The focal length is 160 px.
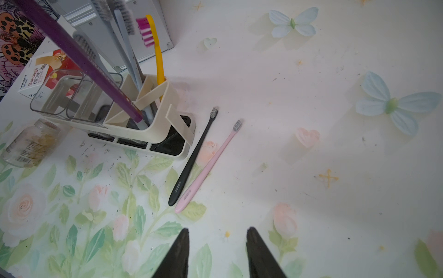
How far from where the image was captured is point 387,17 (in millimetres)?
314

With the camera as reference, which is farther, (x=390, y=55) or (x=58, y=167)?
(x=58, y=167)

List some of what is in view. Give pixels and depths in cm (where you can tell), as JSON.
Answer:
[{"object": "toothbrush holder", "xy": [167, 96], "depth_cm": 20.6}, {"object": "glass jar", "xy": [31, 144]}, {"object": "black toothbrush", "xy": [191, 161], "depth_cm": 28.2}, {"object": "yellow toothbrush", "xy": [158, 55]}]

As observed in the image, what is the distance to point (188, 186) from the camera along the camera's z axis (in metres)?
0.27

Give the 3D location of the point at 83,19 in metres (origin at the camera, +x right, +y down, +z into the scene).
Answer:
(-0.253, -0.220, 0.293)

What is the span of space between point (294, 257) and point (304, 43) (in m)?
0.37

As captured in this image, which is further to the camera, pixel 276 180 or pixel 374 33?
pixel 374 33

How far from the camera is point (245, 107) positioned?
11.94 inches

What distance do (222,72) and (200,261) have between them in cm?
33.0

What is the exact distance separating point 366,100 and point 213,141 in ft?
0.90

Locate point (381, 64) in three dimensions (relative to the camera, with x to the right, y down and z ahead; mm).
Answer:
(300, -138, 284)

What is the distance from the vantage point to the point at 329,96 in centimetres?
28.2

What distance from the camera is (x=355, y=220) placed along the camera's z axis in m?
0.22

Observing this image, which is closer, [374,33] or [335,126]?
[335,126]

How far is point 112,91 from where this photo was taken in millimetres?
154

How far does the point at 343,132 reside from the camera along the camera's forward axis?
0.26 meters

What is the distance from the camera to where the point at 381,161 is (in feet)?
0.77

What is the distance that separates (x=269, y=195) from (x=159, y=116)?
0.20 m
